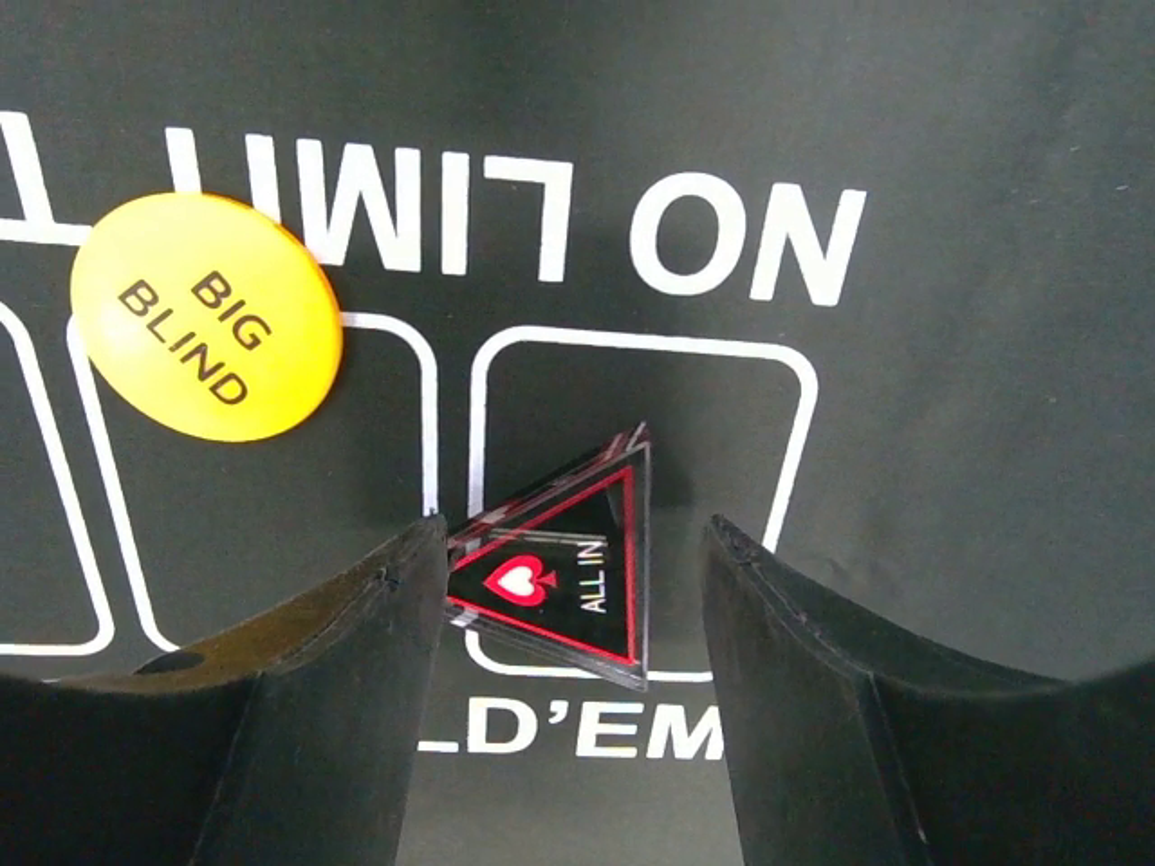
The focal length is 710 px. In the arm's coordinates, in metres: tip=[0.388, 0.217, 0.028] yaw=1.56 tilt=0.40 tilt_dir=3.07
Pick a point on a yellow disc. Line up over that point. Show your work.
Yellow disc: at (206, 314)
Going straight down, the gripper lands at: (570, 518)
Offset right in the image: about -0.069 m
Offset up in the image: about 0.045 m
Image right, in the arm's axes = (cos(yaw), sin(yaw)) = (cos(1.56), sin(1.56)) = (0.011, 1.000)
Image up, in the arm's axes = (-sin(yaw), cos(yaw)) = (-1.000, 0.011)
Move = offset right * image right + offset up * image up = -0.069 * (0.011, 1.000) + 0.045 * (-1.000, 0.011) = (-0.046, -0.069) m
Goal = tip + move = (0.388, 0.217) + (-0.046, -0.069) = (0.342, 0.148) m
Distance to move = sqrt((-0.046)^2 + (-0.069)^2) = 0.083 m
Lined up before moving (within 0.02 m)? 0.083 >= 0.02, so no
